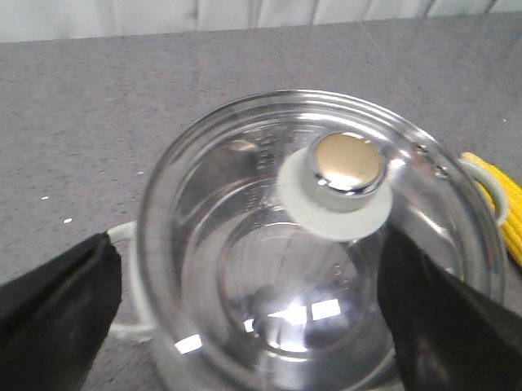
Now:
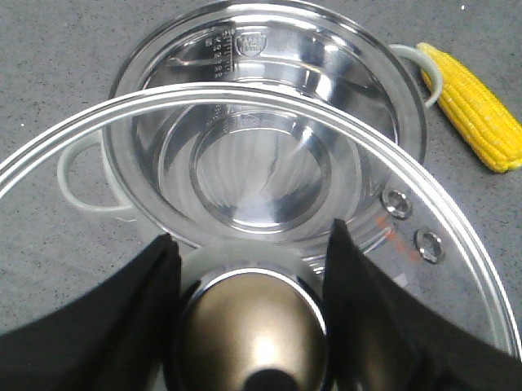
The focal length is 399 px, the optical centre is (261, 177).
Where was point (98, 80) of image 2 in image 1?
[133, 157]
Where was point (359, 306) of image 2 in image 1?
on the gripper
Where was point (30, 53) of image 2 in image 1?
[70, 124]
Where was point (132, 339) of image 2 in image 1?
on the gripper
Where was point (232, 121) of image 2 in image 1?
[272, 217]
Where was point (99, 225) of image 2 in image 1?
hidden
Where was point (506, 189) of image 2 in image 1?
out of view
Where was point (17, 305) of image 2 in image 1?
out of view
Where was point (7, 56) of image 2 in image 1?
[46, 124]
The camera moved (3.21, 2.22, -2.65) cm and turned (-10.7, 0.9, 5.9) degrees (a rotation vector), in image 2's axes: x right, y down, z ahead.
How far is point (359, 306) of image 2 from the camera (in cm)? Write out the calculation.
Match in image 1: it moves with the camera, so can't triangulate
Depth ~ 9.6 cm
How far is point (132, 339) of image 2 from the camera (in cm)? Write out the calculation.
Match in image 1: it moves with the camera, so can't triangulate
Depth ~ 8.2 cm
